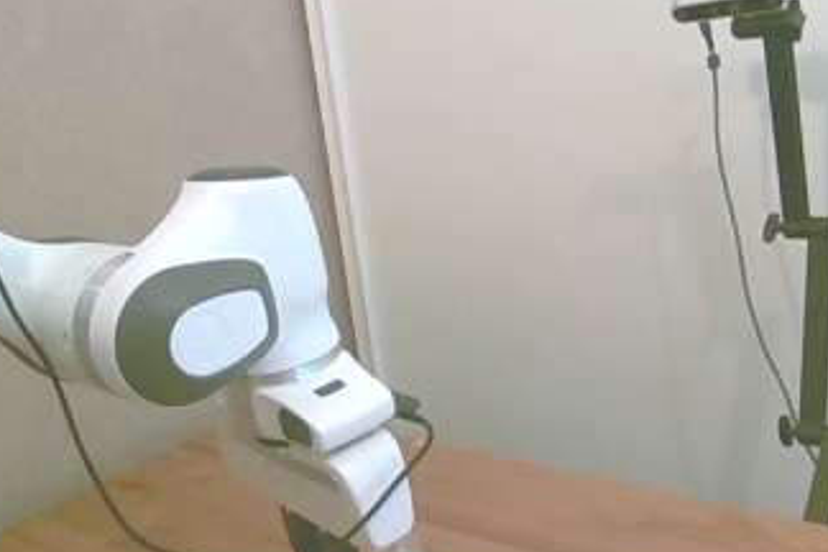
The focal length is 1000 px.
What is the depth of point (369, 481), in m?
0.65
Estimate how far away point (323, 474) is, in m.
0.68
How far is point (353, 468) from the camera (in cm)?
64.2
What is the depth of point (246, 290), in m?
0.61
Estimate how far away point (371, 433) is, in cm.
66.2
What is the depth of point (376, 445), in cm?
65.5
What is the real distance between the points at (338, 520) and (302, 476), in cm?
4.3
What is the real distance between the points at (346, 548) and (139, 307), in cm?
25.8
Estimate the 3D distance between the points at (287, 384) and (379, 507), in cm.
10.1
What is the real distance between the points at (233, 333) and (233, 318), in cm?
0.9
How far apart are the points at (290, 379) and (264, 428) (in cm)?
3.9
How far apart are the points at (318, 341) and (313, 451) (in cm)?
7.3
